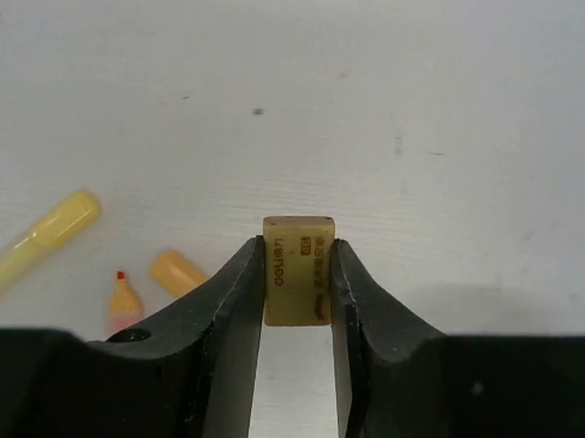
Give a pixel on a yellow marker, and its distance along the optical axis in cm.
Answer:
[25, 250], 33.0 cm

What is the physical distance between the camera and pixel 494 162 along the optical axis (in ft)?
1.190

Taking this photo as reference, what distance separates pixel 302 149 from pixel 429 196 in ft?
0.343

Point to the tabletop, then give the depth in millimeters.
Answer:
(440, 85), 364 millimeters

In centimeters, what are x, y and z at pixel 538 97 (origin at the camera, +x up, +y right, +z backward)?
(9.9, 20.1, -36.8)

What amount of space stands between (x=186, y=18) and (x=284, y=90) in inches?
3.65

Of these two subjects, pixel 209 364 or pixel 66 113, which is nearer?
pixel 209 364

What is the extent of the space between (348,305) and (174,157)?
0.927 feet

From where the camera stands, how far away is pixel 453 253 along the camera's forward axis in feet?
1.170

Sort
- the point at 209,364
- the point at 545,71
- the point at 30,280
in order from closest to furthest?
1. the point at 209,364
2. the point at 30,280
3. the point at 545,71

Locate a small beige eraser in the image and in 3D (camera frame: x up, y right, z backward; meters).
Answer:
(298, 280), at (-0.019, 0.002, -0.144)

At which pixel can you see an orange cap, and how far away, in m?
[178, 270], 0.331 m

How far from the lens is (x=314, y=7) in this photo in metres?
0.363

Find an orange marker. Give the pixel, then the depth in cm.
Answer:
(123, 293), 33.4 cm

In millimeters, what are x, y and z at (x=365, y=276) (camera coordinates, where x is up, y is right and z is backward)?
(-14, 17, -111)

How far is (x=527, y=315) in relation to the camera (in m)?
0.357

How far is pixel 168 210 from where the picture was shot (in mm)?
348

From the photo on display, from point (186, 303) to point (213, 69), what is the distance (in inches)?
11.56

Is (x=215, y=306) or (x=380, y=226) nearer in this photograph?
(x=215, y=306)

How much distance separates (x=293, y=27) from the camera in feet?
1.184

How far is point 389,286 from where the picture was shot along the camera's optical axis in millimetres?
353

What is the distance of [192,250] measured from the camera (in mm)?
347
